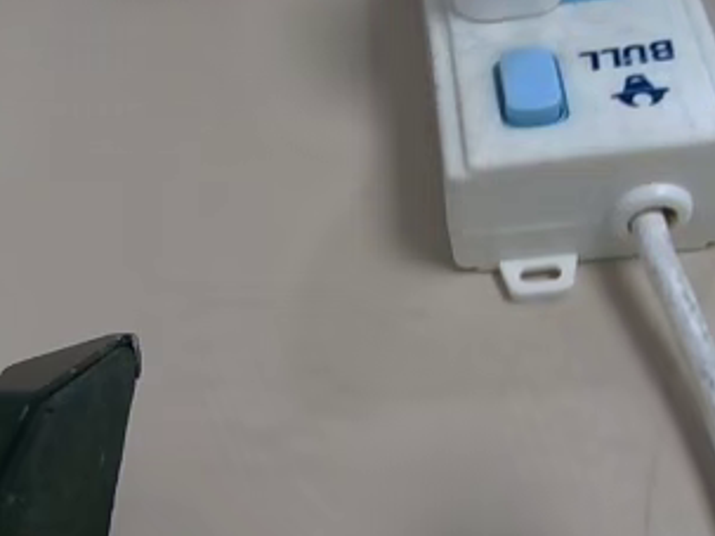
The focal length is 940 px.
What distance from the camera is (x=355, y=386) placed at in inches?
7.34

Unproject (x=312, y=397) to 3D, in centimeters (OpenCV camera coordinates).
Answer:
(-0.9, 2.6, 18.6)

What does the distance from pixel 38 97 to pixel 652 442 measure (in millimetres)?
175

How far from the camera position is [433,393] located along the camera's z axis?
0.183m

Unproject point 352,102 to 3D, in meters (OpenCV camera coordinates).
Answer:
(-0.001, -0.040, 0.228)

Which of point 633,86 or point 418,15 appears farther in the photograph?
point 418,15

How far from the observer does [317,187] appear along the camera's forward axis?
21.5 cm

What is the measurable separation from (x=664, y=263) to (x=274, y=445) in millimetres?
83

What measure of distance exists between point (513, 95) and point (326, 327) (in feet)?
0.198

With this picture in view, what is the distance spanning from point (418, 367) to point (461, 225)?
3.0 centimetres

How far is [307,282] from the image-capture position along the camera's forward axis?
7.95 inches

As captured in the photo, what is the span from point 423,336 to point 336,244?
3.1 centimetres

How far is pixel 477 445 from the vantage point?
0.176m

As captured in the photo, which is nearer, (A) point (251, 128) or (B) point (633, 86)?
(B) point (633, 86)

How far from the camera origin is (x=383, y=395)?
0.604ft

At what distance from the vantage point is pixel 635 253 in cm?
19.3

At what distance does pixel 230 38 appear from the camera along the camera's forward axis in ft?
0.806

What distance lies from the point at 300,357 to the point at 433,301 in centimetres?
3.0

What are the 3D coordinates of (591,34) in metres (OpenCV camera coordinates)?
(0.046, -0.046, 0.185)

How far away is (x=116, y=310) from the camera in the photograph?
0.205 m
